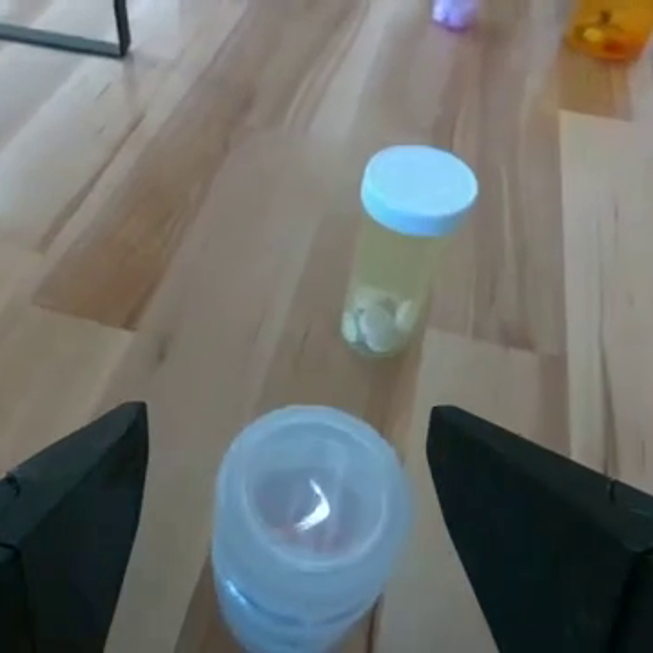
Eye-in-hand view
If a card slides sideways across the lens and the yellow-green bottle at pixel 418,189 is still visible after the orange bottle at pixel 619,35 is hidden, which side did the card come from, right or left? Answer: right
A vertical partition drawn in the image halfway between the yellow-green bottle at pixel 418,189 and the orange bottle at pixel 619,35 splits the picture in two. Which part holds the orange bottle at pixel 619,35: left or right? Answer: right
